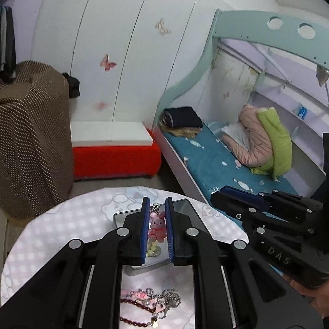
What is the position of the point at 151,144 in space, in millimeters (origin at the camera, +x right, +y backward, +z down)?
(-95, -1179, -154)

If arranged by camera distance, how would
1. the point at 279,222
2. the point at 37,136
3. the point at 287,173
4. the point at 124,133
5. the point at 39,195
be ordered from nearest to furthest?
1. the point at 279,222
2. the point at 37,136
3. the point at 39,195
4. the point at 124,133
5. the point at 287,173

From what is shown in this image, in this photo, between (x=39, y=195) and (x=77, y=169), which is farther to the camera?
(x=77, y=169)

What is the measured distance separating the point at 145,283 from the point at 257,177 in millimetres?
1257

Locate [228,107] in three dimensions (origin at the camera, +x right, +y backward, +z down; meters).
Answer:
(0.742, -1.603, -0.653)

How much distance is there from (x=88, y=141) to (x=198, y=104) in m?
1.08

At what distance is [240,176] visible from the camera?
1.07 m

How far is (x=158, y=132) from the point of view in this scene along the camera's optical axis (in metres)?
1.33

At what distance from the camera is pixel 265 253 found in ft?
0.24

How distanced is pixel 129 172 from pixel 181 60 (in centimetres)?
104.4

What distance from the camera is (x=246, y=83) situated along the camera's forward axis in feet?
4.78

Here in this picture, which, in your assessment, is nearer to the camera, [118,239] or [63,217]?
[118,239]

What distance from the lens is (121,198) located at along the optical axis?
1.083 feet

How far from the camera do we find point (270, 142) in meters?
1.05

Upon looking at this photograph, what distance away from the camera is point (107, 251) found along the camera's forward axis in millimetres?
64

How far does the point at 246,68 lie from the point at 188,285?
6.256ft

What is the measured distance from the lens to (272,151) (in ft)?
3.43
